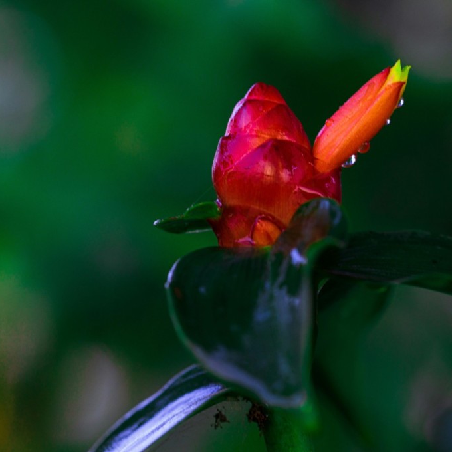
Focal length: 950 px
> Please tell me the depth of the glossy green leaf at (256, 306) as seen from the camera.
9.7 inches
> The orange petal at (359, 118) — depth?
12.0 inches
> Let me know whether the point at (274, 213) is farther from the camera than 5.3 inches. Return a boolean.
true
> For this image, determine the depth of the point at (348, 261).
11.4 inches
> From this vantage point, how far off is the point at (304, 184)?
11.8 inches
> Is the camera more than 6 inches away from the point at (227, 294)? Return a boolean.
true
